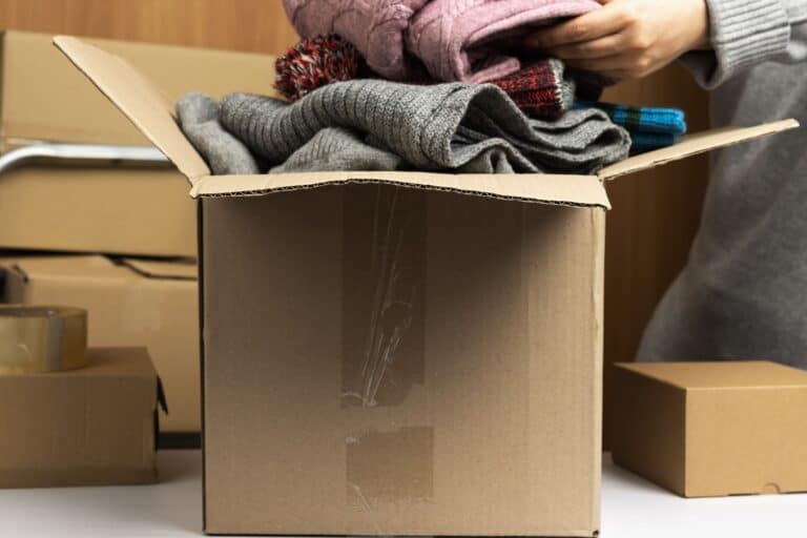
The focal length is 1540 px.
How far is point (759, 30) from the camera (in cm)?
132.4
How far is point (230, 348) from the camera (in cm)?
115.6
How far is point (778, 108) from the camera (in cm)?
169.1
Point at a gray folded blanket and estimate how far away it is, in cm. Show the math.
Position in the image: (417, 130)
Opposite edges: (181, 115), (628, 140)
Apparent size = sqrt((628 - 181)**2 + (140 - 115)**2) = 448 px
True size ~ 35.0 cm
Depth = focal length * true size / apparent size = 1540 * 35.0 / 448 = 120.3 cm
